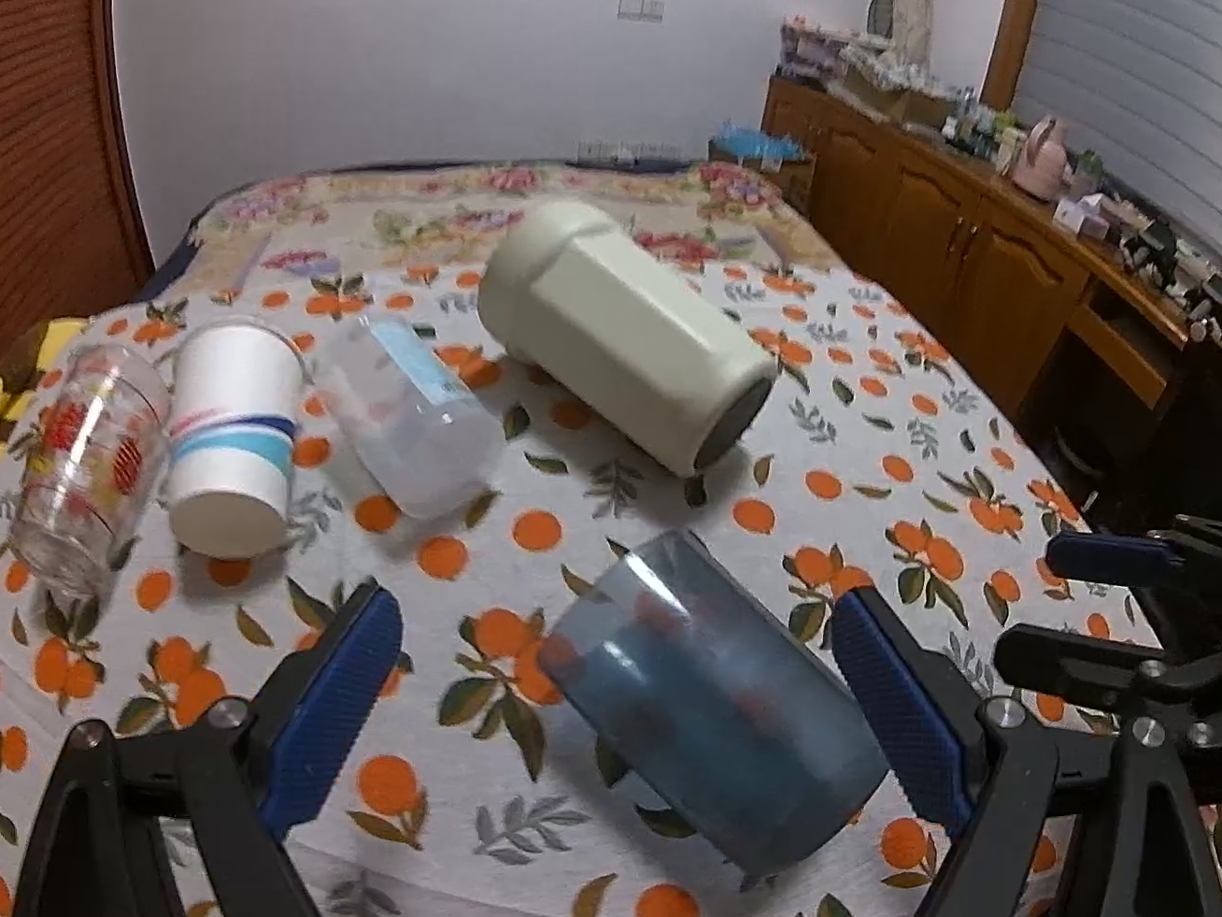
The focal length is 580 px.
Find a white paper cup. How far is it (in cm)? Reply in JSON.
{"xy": [232, 438], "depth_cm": 18.3}
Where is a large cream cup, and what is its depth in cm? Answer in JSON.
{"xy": [624, 339], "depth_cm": 24.4}
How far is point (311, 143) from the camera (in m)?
1.692
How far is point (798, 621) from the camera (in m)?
0.226
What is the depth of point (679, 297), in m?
0.253
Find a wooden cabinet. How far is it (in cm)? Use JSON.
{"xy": [970, 250], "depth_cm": 128.6}
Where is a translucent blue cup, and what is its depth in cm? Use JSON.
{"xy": [707, 699], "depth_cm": 14.0}
